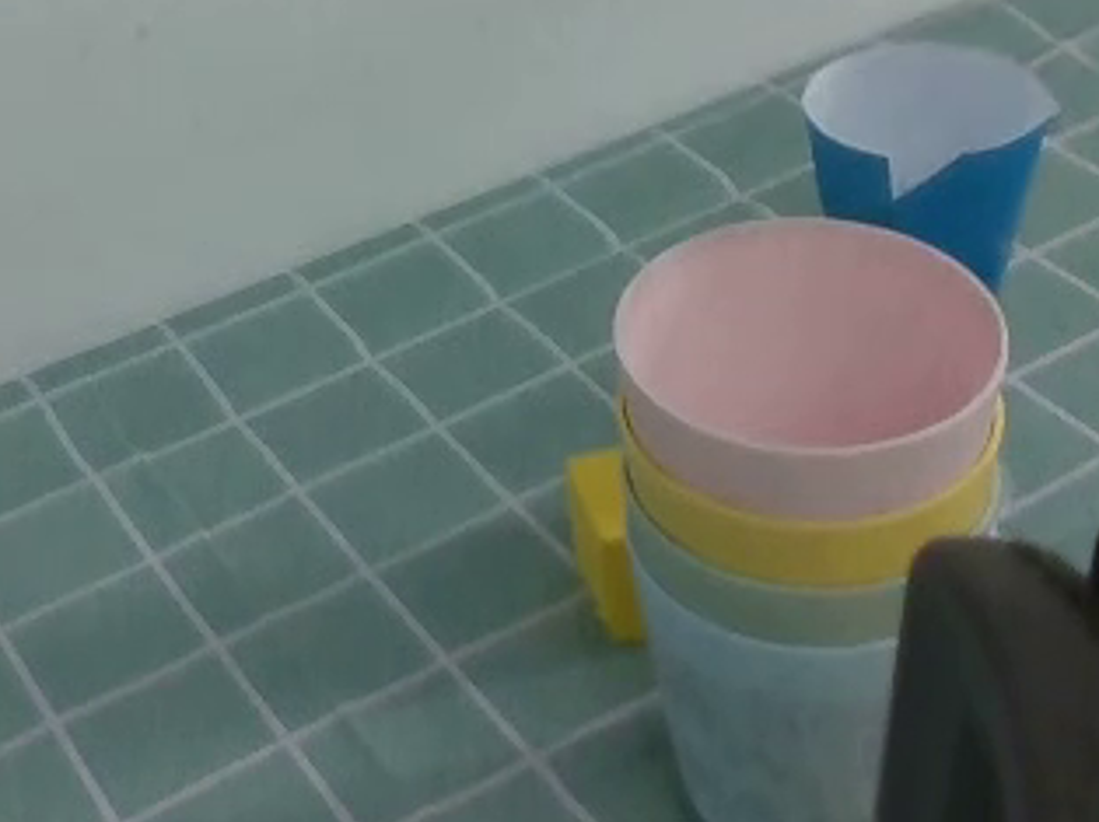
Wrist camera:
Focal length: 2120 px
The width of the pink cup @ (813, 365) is 3.0 inches.
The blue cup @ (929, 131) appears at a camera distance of 20.7 inches.
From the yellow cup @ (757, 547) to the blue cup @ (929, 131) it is 5.7 inches.
